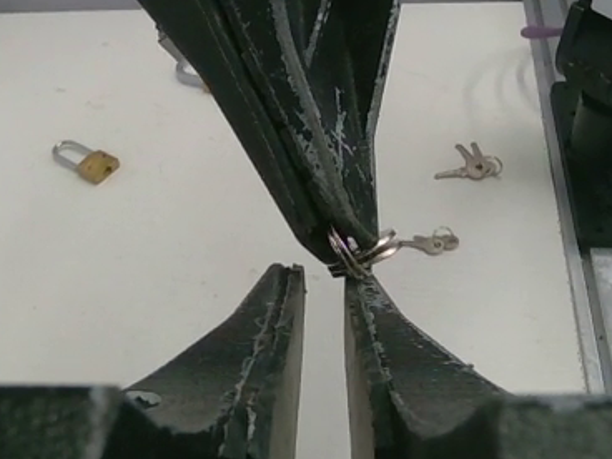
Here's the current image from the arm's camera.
(1) The silver key at pixel <478, 168> on the left side of the tool? True or false?
Solution: False
(2) tcp to the silver key at pixel <478, 168> along the approach axis, how far
A rough figure will do.
Solution: I'd say 0.30 metres.
